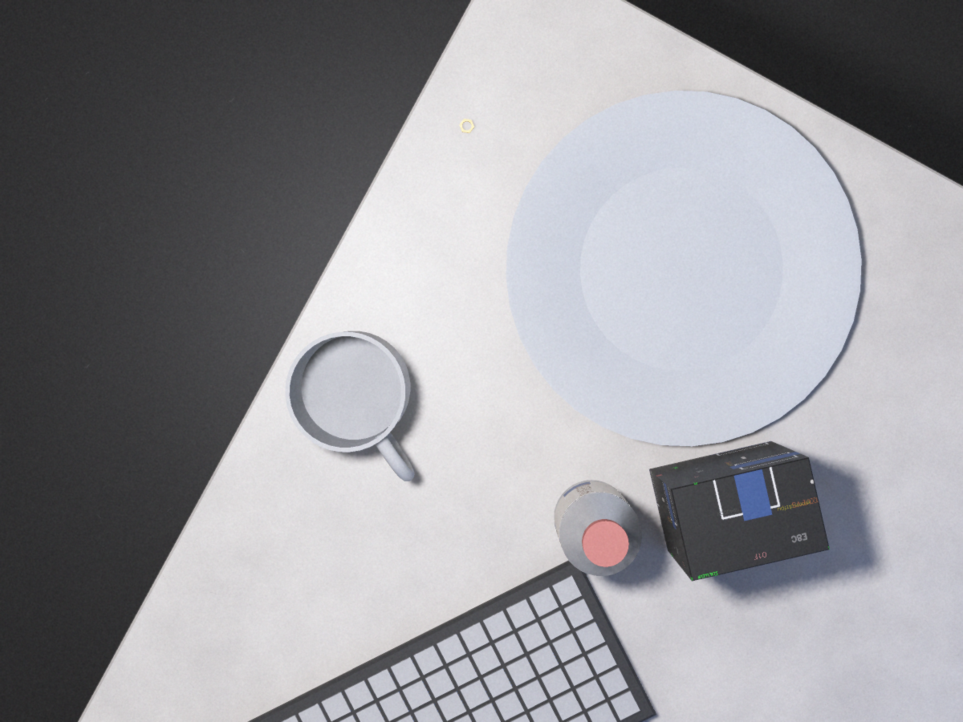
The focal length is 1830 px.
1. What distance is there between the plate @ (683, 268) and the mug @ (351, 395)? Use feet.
0.9 ft
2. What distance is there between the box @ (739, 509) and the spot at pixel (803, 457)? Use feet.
0.2 ft
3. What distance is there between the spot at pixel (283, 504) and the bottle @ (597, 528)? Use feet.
0.9 ft
